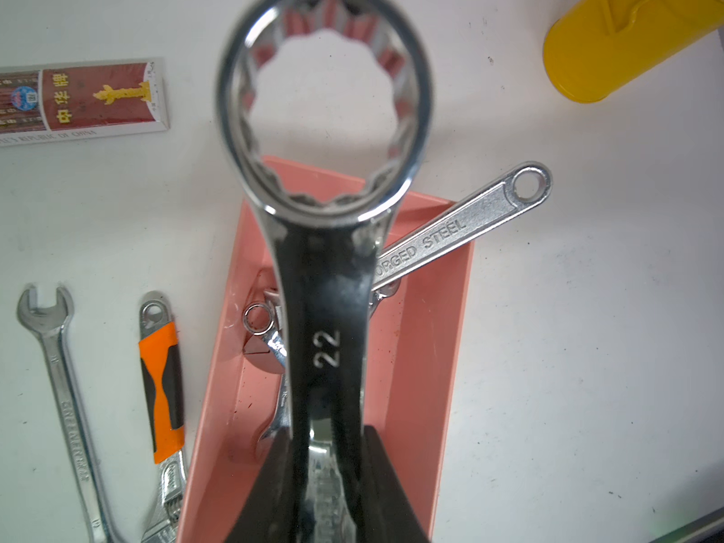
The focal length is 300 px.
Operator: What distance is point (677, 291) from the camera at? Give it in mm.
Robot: The depth is 365 millimeters.
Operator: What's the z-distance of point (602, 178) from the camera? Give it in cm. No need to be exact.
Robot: Point (602, 178) sits about 35 centimeters away.
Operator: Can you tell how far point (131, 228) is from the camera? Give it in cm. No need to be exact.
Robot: 24 centimeters from the camera.
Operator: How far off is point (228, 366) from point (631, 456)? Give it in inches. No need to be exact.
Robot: I get 16 inches.
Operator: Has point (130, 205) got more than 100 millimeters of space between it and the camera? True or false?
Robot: True.
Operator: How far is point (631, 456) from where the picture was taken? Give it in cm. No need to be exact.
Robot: 34 centimeters or so.
